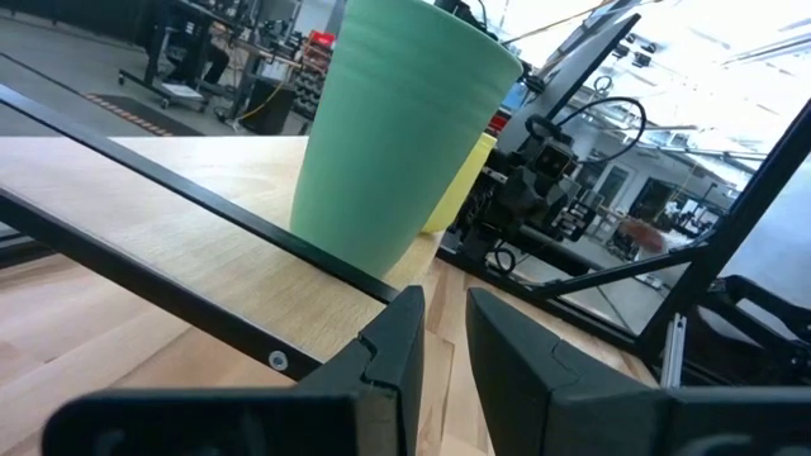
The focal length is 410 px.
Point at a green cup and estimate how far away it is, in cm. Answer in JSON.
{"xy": [394, 127], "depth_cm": 17.5}
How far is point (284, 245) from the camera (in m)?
0.207
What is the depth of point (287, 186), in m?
0.306
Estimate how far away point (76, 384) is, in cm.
26.8
